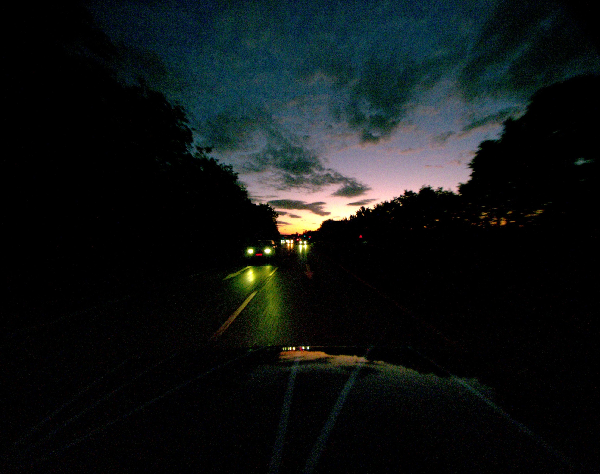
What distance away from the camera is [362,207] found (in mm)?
59672

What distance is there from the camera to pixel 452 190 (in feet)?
79.0

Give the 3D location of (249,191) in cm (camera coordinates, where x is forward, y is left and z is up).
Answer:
(3780, 922, 855)

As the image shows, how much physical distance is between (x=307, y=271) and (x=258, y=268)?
3.39 m

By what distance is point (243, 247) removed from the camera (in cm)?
3978

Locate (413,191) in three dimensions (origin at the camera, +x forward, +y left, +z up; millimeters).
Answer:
(34243, -18291, 7772)

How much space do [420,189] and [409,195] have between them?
2.27 m

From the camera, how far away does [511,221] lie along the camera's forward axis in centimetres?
1872

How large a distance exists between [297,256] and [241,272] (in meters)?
10.2

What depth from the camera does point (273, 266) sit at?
13332 mm

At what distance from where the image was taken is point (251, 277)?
31.4 ft

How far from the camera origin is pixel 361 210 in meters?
59.7

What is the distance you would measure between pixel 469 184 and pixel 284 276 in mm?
20685

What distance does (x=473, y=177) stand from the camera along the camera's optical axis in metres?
20.8

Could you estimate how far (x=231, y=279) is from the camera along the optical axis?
9.28 metres

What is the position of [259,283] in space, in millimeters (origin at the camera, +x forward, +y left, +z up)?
(8354, 1661, -1737)
